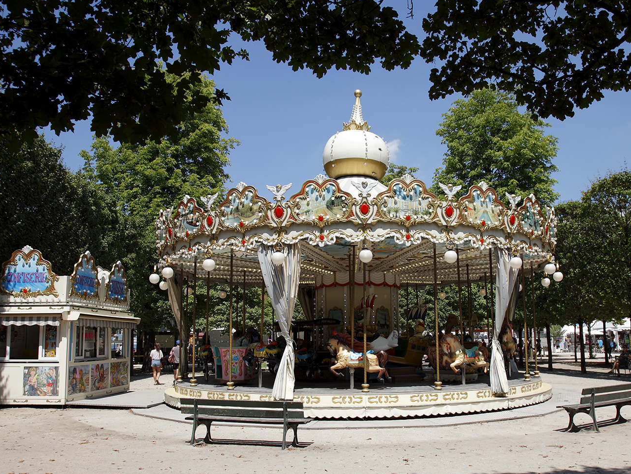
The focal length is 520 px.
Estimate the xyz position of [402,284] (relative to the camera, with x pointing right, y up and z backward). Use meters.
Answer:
(3.90, -2.15, -23.55)

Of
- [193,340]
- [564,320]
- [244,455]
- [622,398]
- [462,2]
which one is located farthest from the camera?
[564,320]

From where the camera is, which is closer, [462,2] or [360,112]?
[462,2]

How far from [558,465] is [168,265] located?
1055cm

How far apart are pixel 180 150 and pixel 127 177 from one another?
2.83 meters

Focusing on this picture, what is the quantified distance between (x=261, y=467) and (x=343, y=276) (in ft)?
31.3

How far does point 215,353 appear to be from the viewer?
541 inches

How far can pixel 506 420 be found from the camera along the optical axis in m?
11.0

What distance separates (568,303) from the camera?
2378 cm

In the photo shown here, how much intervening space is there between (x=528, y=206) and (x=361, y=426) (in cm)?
679

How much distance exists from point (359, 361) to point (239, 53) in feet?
25.3

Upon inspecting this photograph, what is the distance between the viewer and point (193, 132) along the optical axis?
25706mm

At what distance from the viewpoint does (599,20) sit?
489 cm

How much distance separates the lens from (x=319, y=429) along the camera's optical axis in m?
10.1

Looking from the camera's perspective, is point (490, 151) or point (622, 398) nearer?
point (622, 398)

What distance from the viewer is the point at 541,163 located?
25.6 m

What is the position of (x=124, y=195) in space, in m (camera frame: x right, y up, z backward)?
(-9.07, 1.96, -25.00)

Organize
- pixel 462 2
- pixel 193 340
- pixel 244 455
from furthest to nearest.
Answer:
1. pixel 193 340
2. pixel 244 455
3. pixel 462 2

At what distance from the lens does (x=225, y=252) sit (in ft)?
42.8

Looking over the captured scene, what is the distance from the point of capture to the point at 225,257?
48.0 feet

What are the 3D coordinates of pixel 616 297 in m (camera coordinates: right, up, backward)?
(11.74, -2.36, -20.46)

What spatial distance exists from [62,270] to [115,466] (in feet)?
47.1
